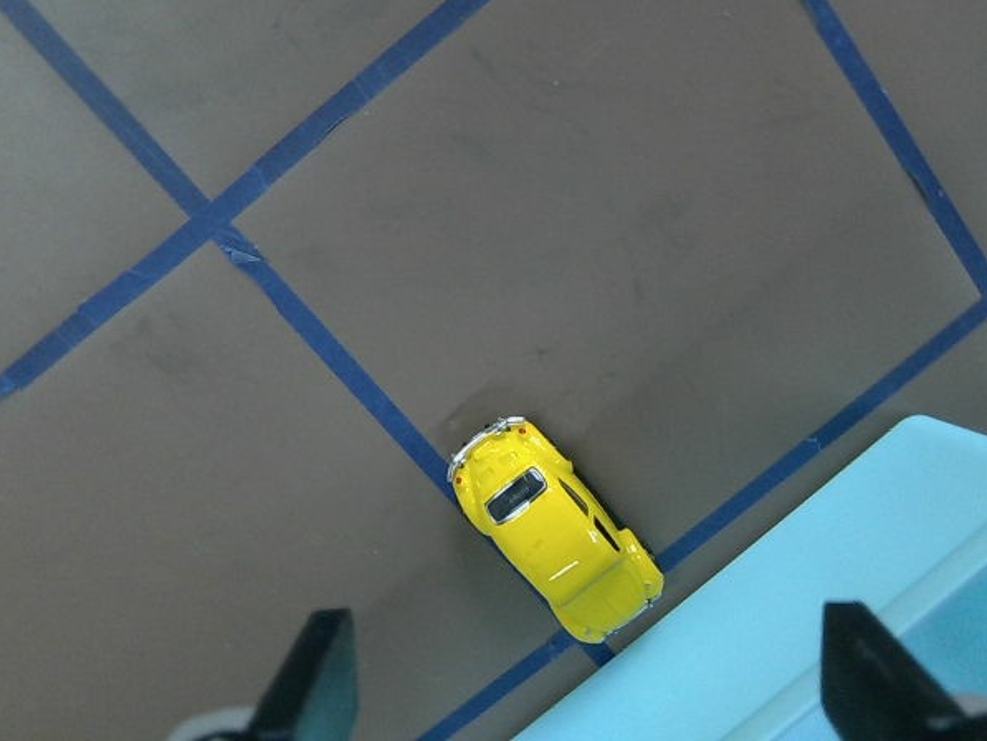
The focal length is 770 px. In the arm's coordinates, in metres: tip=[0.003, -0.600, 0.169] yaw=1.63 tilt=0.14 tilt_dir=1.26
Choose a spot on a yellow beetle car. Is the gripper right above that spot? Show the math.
Yellow beetle car: pixel (519, 492)
Spot straight below the gripper: (502, 419)
Offset right in the picture ≈ 0.003 m
Offset up in the picture ≈ -0.021 m
Picture right, in the arm's axes = (cos(yaw), sin(yaw)) = (cos(1.63), sin(1.63)) = (-0.059, 0.998)
Picture up, in the arm's axes = (-sin(yaw), cos(yaw)) = (-0.998, -0.059)
Move = offset right · picture right + offset up · picture up = 0.003 · (-0.059, 0.998) + (-0.021) · (-0.998, -0.059) = (0.021, 0.004) m
New position = tip + move = (0.003, -0.600) + (0.021, 0.004) = (0.024, -0.596) m
Distance to move = √(0.021² + 0.004²) = 0.021 m
Lined up (within 0.02 m)? 0.021 ≥ 0.02, so no
